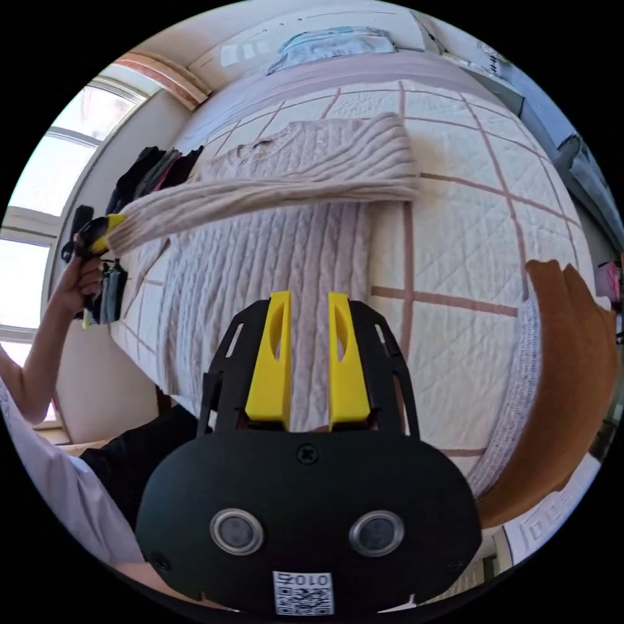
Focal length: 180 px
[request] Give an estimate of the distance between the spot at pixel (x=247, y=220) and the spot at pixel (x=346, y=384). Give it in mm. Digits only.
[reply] 302
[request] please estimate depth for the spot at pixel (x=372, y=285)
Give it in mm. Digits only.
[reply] 201
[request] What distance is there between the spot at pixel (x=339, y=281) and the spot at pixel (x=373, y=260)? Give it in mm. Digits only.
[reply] 47
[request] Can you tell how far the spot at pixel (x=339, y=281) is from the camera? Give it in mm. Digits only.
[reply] 209
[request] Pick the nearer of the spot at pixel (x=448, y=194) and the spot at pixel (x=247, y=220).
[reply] spot at pixel (x=448, y=194)
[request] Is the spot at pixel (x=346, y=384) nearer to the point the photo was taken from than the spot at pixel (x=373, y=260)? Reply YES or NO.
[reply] YES
